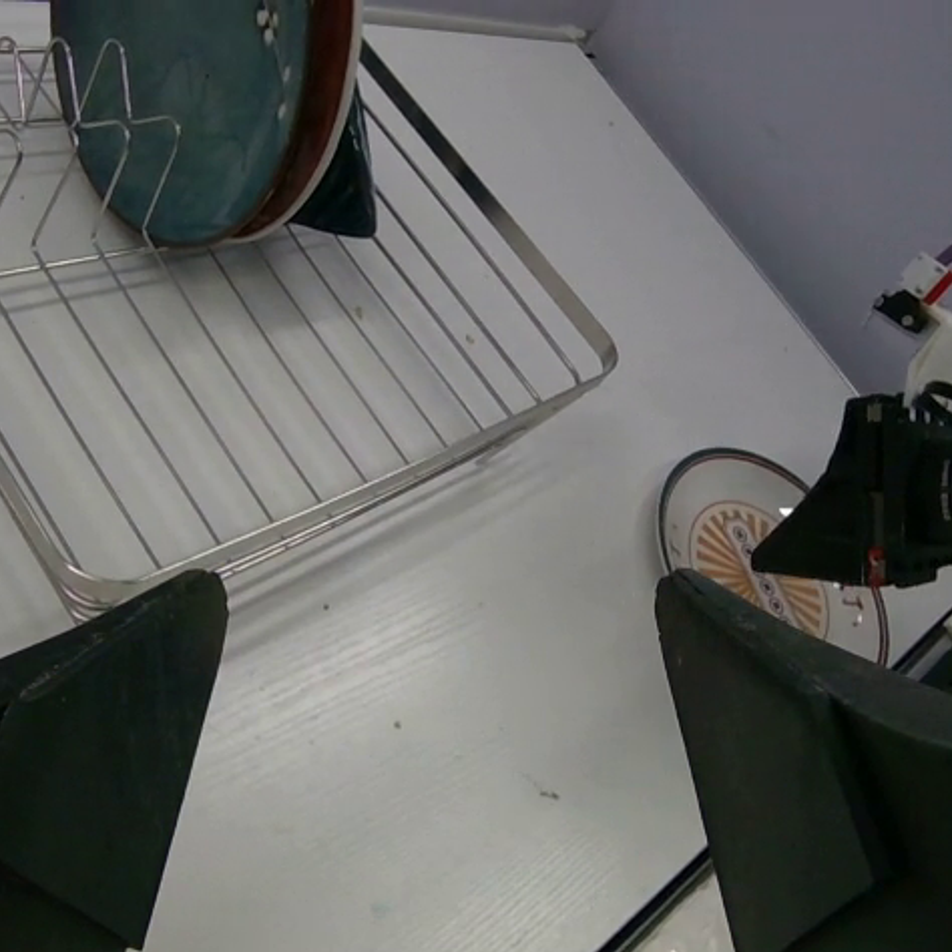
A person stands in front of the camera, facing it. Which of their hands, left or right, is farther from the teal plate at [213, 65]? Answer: Left
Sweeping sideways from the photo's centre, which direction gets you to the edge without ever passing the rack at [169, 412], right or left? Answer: Right
